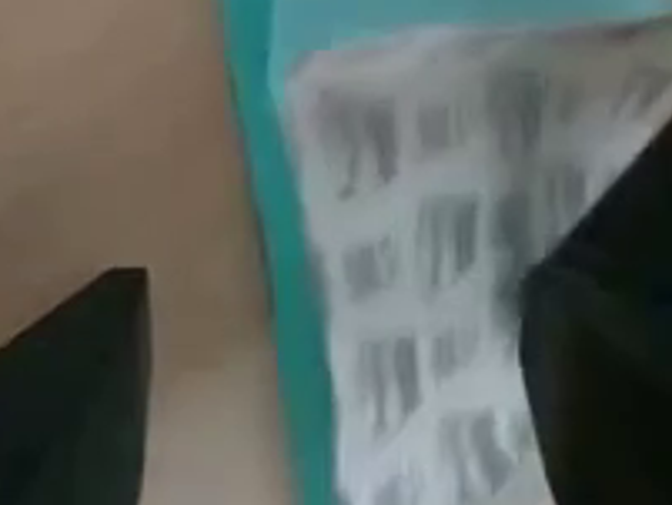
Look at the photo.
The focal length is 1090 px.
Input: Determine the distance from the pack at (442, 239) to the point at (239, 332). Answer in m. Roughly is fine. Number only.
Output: 0.04
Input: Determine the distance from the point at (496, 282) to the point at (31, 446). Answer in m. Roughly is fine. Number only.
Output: 0.10
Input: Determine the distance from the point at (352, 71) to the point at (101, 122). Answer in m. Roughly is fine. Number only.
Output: 0.04
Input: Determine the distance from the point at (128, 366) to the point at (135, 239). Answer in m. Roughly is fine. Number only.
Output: 0.03
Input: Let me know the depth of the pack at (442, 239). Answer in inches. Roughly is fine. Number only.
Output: 6
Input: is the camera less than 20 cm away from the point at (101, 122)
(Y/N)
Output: Y
